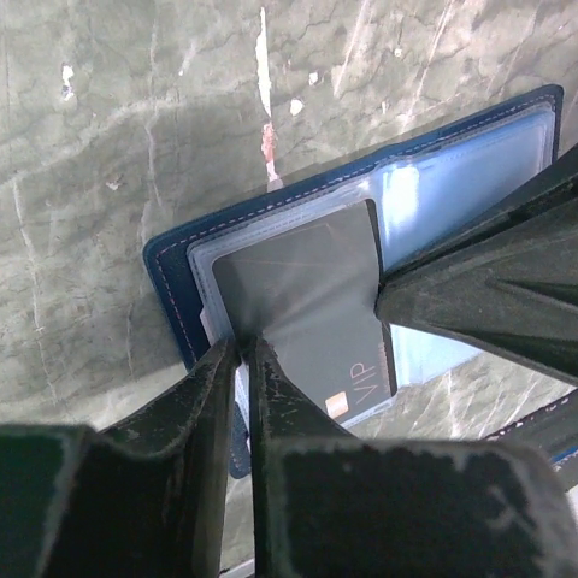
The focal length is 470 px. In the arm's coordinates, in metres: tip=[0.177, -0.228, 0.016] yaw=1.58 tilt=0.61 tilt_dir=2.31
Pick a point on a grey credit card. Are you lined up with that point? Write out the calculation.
Grey credit card: at (299, 289)
Spot straight below the gripper: (249, 334)
Offset right in the picture ≈ 0.014 m
Offset up in the picture ≈ 0.016 m
Picture right, in the arm's axes = (cos(yaw), sin(yaw)) = (cos(1.58), sin(1.58)) = (-0.009, 1.000)
Picture up, in the arm's axes = (-sin(yaw), cos(yaw)) = (-1.000, -0.009)
Move = offset right * picture right + offset up * picture up = 0.014 * (-0.009, 1.000) + 0.016 * (-1.000, -0.009) = (-0.016, 0.014) m
Goal = tip + move = (0.177, -0.228) + (-0.016, 0.014) = (0.161, -0.214) m
Distance to move = sqrt((-0.016)^2 + 0.014^2) = 0.021 m
Lined up (within 0.02 m)? 0.021 >= 0.02, so no
